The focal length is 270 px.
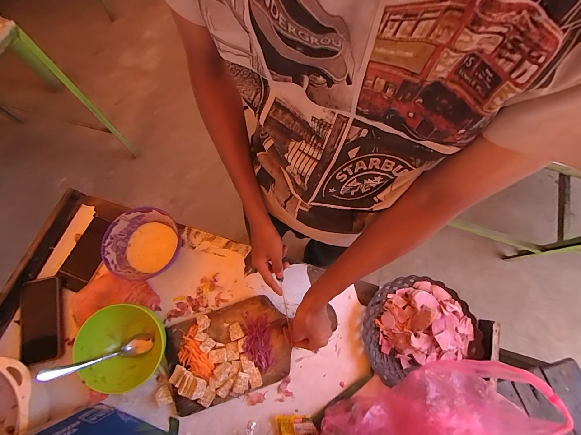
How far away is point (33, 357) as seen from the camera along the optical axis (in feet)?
1.949

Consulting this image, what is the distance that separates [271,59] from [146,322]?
54.7 centimetres

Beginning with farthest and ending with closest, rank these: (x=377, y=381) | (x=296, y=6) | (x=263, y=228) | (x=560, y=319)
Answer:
1. (x=560, y=319)
2. (x=377, y=381)
3. (x=263, y=228)
4. (x=296, y=6)

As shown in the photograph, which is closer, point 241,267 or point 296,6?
point 296,6

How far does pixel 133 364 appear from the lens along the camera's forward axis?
0.527 meters

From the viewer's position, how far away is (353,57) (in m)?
0.189

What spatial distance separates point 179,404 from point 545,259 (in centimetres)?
165.8

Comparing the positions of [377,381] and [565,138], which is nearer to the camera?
[565,138]

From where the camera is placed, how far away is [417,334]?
1.740 feet

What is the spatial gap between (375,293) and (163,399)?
0.468 metres

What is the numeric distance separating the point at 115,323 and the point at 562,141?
26.16 inches

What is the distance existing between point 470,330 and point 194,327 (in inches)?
22.33

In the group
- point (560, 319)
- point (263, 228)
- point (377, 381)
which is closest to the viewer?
point (263, 228)

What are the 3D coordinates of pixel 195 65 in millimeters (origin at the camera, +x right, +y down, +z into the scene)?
(-128, -206, 358)

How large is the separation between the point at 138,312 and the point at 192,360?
0.143 meters

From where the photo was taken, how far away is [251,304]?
565 mm

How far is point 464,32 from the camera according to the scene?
13.7 cm

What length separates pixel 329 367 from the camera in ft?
1.772

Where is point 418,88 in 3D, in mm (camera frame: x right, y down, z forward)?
(85, -86, 178)

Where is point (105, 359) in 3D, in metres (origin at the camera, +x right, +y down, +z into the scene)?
(-0.351, 0.269, 0.504)

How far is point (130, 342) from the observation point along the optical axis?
51.6cm

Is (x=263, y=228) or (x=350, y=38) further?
(x=263, y=228)

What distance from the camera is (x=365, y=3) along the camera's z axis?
15.4cm
